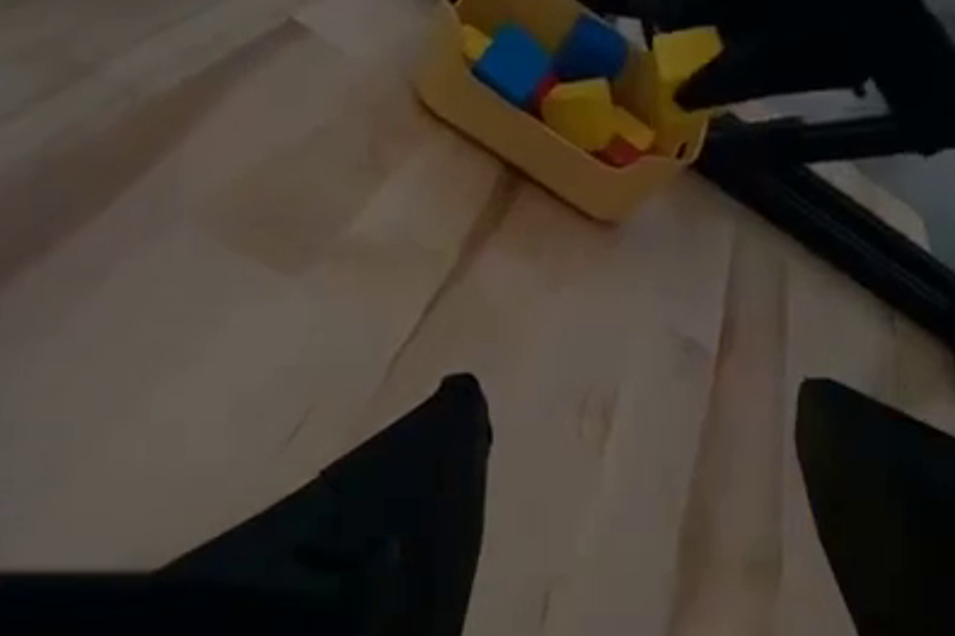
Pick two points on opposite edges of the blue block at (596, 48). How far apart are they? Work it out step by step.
Real size ≈ 3.8 cm
Opposite edges: (559, 48), (627, 48)
Size in pixels = 627 - 559 = 68 px
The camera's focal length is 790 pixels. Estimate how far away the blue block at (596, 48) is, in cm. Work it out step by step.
Distance = focal length · real size / size in pixels = 790 · 3.8 / 68 = 44.1 cm
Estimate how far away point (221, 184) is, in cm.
30.6
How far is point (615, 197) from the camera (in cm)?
40.7
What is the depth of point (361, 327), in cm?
29.7
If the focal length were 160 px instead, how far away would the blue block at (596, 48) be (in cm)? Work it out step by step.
Distance = focal length · real size / size in pixels = 160 · 3.8 / 68 = 8.9 cm
